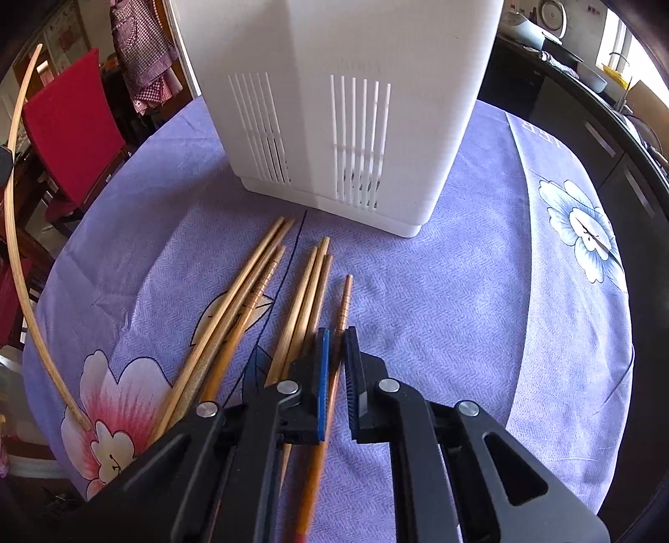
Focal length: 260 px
Q: Could you check if point (376, 174) is closer to the camera than 20 cm?
A: yes
Q: What depth would a depth sensor at the camera report for point (261, 165)?
A: 14.2 cm
Q: Answer this for the image: point (350, 364) closer to the camera than point (494, 141)?
A: yes
Q: Relative to point (451, 92), how far back does point (154, 351) sit?
A: 6.2 cm
Q: Point (436, 91) is how far from the camera?
A: 6.6 cm
Q: What's the length of the vector from point (494, 141) to point (350, 364)?
A: 26.8 cm
